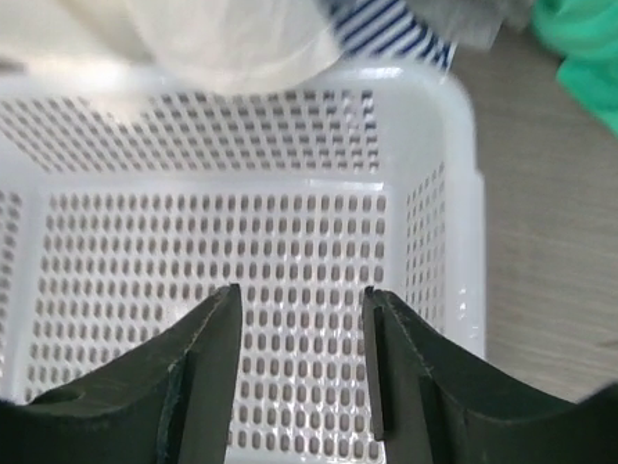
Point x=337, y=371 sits 346 millimeters from the camera.
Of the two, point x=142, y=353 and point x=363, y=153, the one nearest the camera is point x=142, y=353.
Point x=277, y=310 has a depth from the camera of 361 millimeters.
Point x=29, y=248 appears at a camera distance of 392 millimeters.
